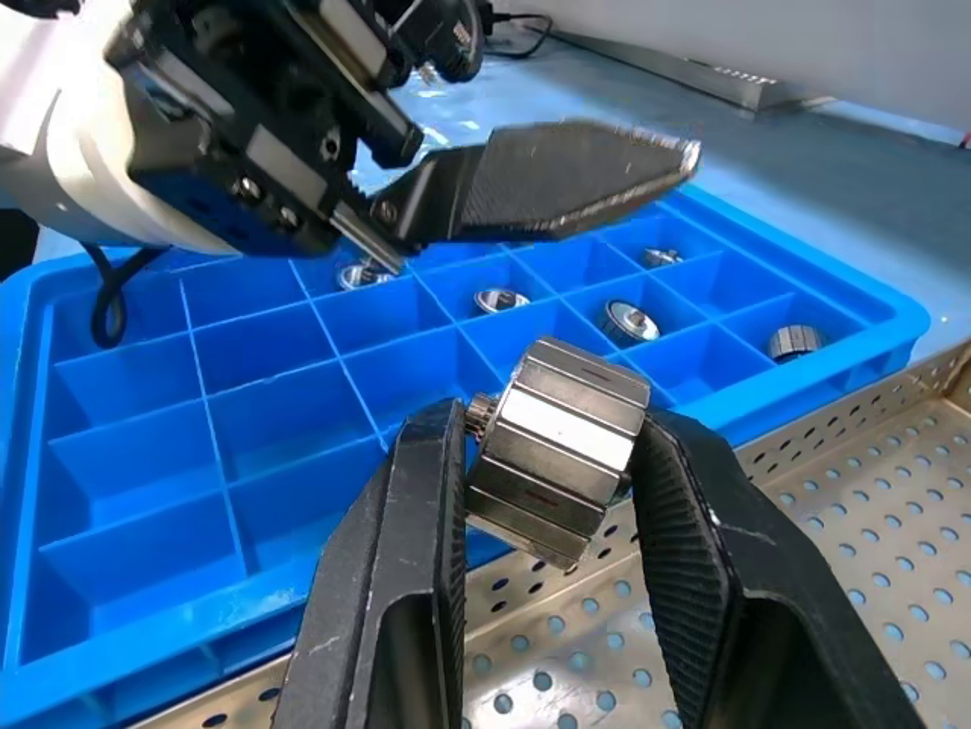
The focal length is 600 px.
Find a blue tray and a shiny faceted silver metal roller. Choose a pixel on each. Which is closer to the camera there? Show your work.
Blue tray: at (184, 467), depth ≈ 24.2 cm
Shiny faceted silver metal roller: at (557, 433), depth ≈ 9.1 cm
Comparison: 9.1 < 24.2
Answer: shiny faceted silver metal roller
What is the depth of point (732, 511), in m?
0.069
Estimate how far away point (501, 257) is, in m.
0.329
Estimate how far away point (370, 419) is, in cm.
22.4
